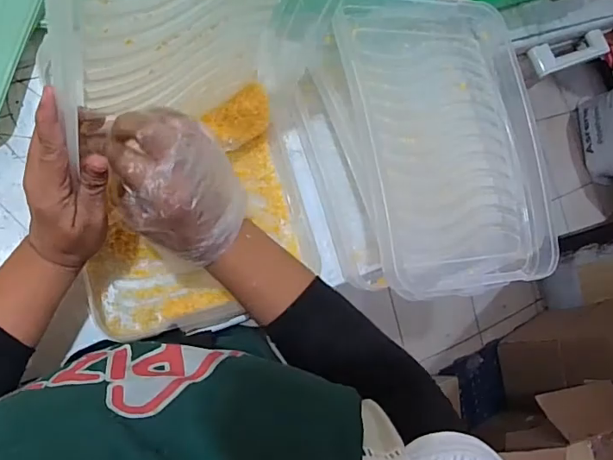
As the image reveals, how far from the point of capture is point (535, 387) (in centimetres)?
145.0

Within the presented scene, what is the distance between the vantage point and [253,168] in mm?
539

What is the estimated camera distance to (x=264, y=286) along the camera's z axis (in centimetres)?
40.6

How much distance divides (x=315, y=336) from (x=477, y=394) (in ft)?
4.626

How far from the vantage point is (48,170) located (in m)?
0.304

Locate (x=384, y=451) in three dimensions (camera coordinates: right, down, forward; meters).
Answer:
(0.049, 0.115, 0.266)

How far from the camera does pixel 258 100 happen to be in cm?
50.2

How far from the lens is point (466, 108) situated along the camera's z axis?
569 mm

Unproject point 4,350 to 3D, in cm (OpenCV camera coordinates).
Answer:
(-22.6, 9.7, 35.1)

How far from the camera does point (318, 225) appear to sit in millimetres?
557

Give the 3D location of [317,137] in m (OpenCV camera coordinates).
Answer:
(0.015, -0.098, 0.574)

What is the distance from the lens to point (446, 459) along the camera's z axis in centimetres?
29.1

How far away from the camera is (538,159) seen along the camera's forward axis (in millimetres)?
557
